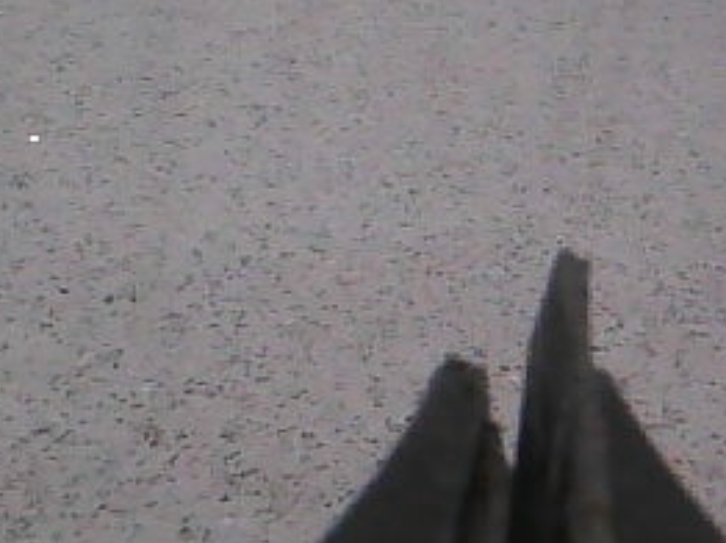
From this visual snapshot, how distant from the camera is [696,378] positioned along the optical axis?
16.20 inches

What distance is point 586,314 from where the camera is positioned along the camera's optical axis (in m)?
0.123

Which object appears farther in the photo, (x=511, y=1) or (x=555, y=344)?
(x=511, y=1)

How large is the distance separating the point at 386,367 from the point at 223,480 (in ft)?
0.211

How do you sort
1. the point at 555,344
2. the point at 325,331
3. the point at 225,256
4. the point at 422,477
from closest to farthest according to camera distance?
the point at 422,477 → the point at 555,344 → the point at 325,331 → the point at 225,256

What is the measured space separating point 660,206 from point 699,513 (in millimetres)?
411

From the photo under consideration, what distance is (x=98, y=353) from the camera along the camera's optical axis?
1.350 feet

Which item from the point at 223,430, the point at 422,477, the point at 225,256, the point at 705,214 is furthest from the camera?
the point at 705,214

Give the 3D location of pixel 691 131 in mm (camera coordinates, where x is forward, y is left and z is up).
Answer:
(541, -133, 57)

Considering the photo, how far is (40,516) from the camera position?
359mm

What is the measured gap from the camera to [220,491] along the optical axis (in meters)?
0.368

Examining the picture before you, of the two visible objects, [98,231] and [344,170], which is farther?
[344,170]

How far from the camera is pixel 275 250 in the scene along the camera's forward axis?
0.457 m

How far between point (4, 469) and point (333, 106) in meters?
0.219

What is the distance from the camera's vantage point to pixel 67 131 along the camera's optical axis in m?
0.512

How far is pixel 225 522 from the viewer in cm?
35.9

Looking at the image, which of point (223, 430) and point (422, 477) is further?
point (223, 430)

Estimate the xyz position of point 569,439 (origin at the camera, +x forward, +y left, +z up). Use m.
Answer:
(0.105, -0.016, -0.013)

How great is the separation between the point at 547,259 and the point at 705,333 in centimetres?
6.1

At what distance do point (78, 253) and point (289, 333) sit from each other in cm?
7.8

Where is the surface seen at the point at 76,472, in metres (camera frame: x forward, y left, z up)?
(0.372, 0.073, -0.051)

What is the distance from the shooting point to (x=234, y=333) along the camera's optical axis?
42.1 centimetres

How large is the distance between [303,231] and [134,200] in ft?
0.194
